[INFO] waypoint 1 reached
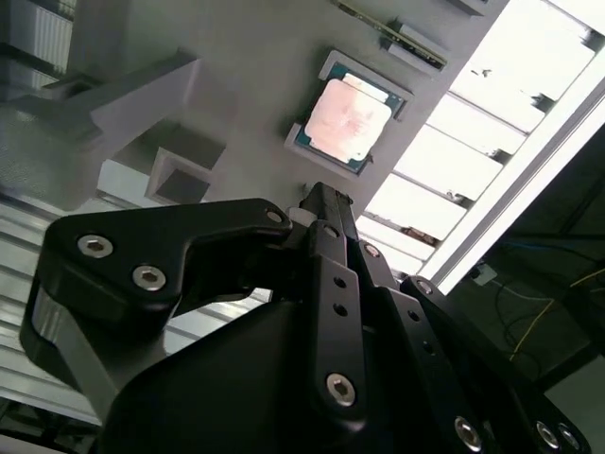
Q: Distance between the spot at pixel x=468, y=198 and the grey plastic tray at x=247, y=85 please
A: It's about 17.5 cm.
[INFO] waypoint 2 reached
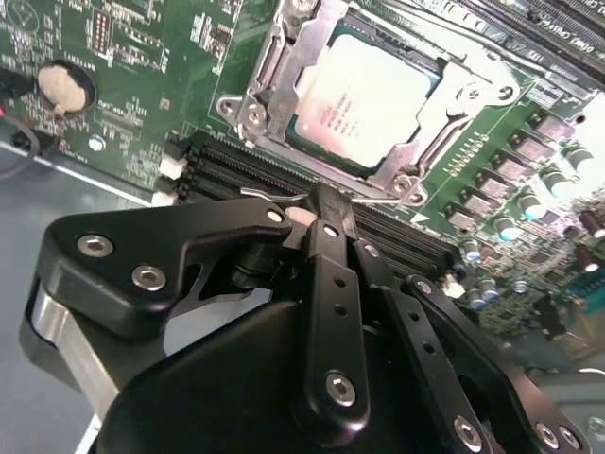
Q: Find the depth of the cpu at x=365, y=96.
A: Roughly 14.2 cm from the viewpoint.
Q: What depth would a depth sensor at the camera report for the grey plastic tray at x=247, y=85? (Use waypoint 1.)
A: I'd estimate 23.4 cm.
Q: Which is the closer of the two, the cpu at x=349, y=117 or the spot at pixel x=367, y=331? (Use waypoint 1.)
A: The closer one is the spot at pixel x=367, y=331.
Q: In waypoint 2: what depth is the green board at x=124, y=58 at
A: I'd say 15.2 cm.
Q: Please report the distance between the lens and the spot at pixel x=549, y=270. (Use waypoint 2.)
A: 19.7 cm from the camera.
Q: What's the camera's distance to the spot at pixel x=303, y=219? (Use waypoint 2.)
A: Estimated at 12.7 cm.
